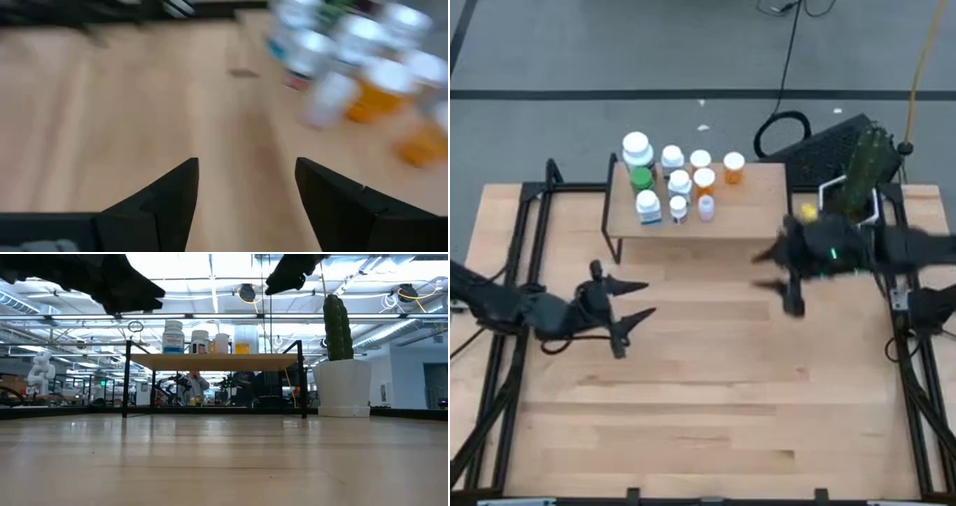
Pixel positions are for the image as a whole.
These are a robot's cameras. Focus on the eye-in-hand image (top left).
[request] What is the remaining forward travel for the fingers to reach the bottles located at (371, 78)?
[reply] The bottles located at (371, 78): 22.3 centimeters.
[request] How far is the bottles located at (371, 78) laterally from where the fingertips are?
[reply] 19.3 centimeters to the right.
